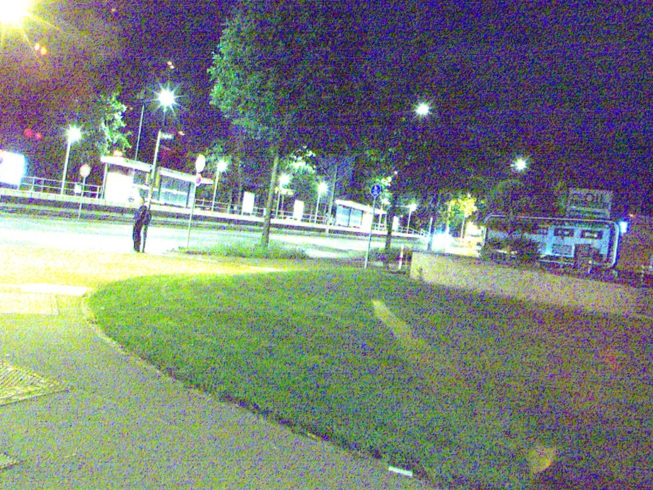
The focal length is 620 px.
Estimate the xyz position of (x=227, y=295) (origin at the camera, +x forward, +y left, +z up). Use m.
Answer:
(8.28, 1.34, -0.65)

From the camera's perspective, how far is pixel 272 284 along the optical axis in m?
8.75

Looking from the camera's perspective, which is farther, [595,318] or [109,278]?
[109,278]

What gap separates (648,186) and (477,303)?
6016cm

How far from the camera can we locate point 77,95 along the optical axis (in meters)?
53.0

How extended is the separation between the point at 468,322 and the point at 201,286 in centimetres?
424

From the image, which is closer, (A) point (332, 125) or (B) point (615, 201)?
(A) point (332, 125)

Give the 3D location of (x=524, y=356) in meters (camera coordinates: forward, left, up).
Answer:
(5.94, -1.77, -0.97)

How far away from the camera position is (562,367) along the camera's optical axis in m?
5.82

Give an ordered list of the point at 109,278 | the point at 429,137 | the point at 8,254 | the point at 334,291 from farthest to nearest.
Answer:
the point at 429,137, the point at 8,254, the point at 109,278, the point at 334,291

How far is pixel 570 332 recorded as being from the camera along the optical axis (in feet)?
21.5

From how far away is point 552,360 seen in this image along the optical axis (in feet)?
19.3

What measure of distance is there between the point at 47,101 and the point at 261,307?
61.6 meters

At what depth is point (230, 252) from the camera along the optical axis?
22.0 m

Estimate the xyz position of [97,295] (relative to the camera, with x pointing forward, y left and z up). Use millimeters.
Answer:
(8622, 3284, -693)

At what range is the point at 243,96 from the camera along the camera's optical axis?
23.3 metres

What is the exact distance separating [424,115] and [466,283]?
30158mm

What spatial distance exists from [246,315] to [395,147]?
102 ft

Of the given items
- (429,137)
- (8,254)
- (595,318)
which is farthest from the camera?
(429,137)

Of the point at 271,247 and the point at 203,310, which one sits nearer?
the point at 203,310

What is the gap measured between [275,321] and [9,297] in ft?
12.4

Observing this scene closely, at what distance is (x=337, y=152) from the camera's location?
25.6 m

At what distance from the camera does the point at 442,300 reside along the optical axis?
729 centimetres
